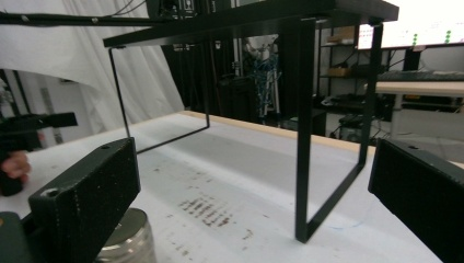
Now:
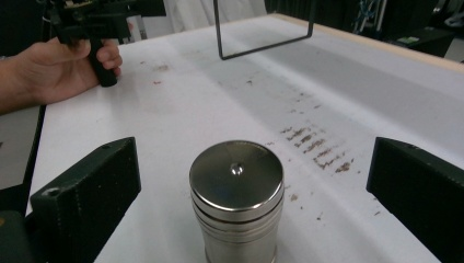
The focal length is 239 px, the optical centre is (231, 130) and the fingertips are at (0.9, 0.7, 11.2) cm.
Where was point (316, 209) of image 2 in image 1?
[202, 257]
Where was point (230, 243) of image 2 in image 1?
out of view
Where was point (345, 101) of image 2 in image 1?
[230, 173]
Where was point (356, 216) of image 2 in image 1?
[229, 254]
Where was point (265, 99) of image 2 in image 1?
[168, 181]
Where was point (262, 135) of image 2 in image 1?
[163, 210]
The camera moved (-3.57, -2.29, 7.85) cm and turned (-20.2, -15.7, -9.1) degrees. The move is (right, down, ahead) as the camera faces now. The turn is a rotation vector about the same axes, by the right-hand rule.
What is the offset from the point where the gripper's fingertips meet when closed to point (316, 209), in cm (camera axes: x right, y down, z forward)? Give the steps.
Same point in image 1: (202, 257)
Lens distortion: small
Corrected for the turn = (202, 257) rotated by (20.2, 15.7, 9.1) degrees = (257, 162)
Shift in x = 257 − 316 = -59 px
Pixels from centre = 257 − 231 = 26 px
Depth = (focal length × move right − pixels from centre × move ahead) / shift = (239 × (-3.57) − 26 × 7.85) / (-59) = (-853.23 − 204.1) / (-59) = -1057.33 / (-59) = 17.9 cm
Right of the camera = (x − centre x) × depth / focal length = (316 − 231) × 17.9 / 239 = 6.4 cm
Down from the camera = (y − centre y) × depth / focal length = (209 − 130) × 17.9 / 239 = 5.9 cm
From the fingertips = (right, down, depth) − fingertips = (6.4, 5.9, 17.9) − (0.9, 0.7, 11.2) = (5.5, 5.2, 6.7) cm
Would the fingertips close on that exact spot? no
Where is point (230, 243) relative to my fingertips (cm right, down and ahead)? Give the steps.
Same point in image 1: out of view, so can't triangulate
Depth by eye ≈ 10.0 cm
Right of the camera = (x − centre x) × depth / focal length = (230 − 231) × 10.0 / 239 = 0.0 cm
Down from the camera = (y − centre y) × depth / focal length = (243 − 130) × 10.0 / 239 = 4.7 cm
From the fingertips = (right, down, depth) − fingertips = (0.0, 4.7, 10.0) − (0.9, 0.7, 11.2) = (-0.9, 4.0, -1.2) cm
Would the fingertips close on that exact spot? no
